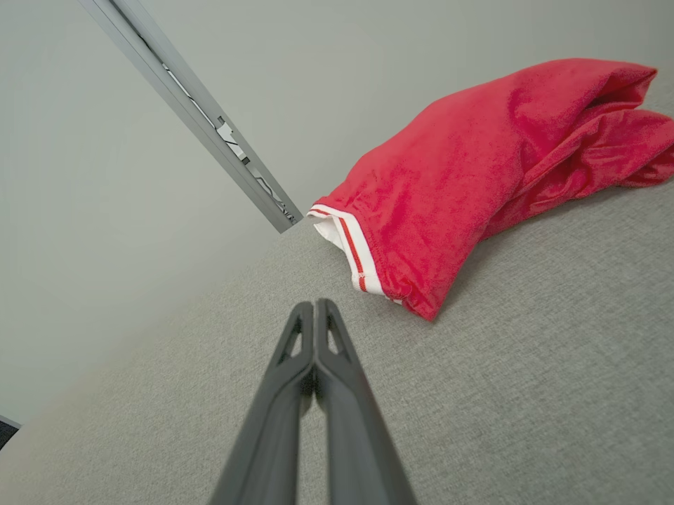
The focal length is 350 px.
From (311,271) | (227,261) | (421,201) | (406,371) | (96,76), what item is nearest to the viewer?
(406,371)

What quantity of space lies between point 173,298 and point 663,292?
847 millimetres

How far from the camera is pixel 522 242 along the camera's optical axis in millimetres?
226

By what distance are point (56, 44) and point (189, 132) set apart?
24.4 centimetres

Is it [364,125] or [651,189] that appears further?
[364,125]

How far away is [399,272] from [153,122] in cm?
62.6

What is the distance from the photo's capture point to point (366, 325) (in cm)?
23.9

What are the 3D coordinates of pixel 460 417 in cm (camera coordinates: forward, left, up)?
(16.8, -6.0, -8.1)

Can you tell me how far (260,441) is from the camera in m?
0.057

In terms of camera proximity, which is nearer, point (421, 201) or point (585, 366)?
point (585, 366)

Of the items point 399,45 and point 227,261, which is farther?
point 227,261

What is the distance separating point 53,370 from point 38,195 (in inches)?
19.45

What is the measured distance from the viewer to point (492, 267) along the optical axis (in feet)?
0.734

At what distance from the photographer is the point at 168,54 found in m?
0.607

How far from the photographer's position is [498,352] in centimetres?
18.3

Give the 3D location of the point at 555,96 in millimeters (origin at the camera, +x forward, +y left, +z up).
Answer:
(227, -133, 95)

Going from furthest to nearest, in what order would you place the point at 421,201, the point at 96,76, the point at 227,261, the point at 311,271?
1. the point at 227,261
2. the point at 96,76
3. the point at 311,271
4. the point at 421,201

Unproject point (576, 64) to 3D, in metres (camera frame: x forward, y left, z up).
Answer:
(0.237, -0.152, 0.119)

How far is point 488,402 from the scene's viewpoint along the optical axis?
168 mm

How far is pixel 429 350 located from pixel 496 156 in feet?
0.412

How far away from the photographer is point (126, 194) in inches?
27.05

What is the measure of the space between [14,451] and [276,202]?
2.102 ft

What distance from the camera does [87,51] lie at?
57.1cm
